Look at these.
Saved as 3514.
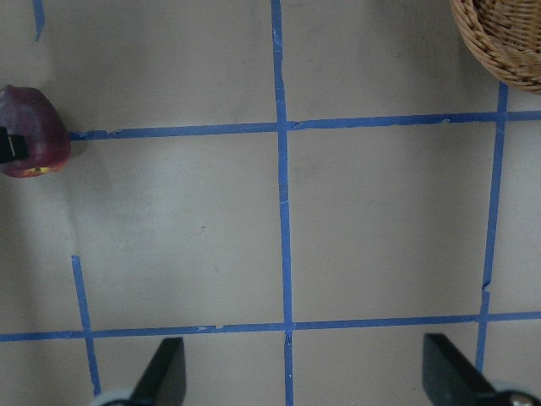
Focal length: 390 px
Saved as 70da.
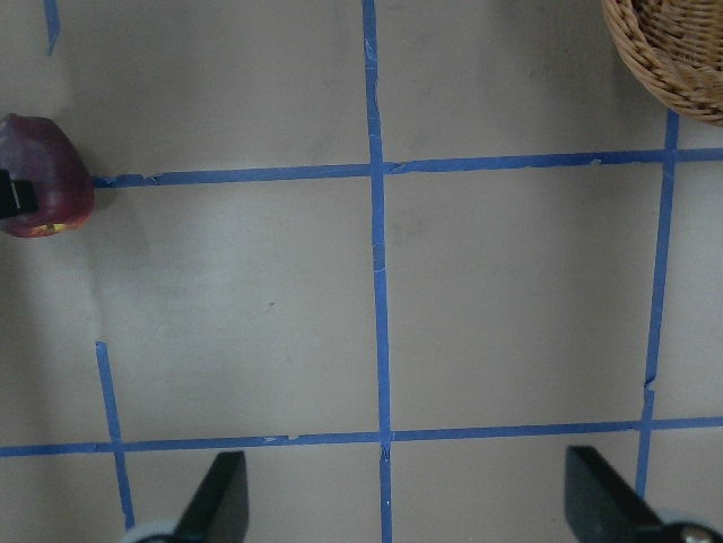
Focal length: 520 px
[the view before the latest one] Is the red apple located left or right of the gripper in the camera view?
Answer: left
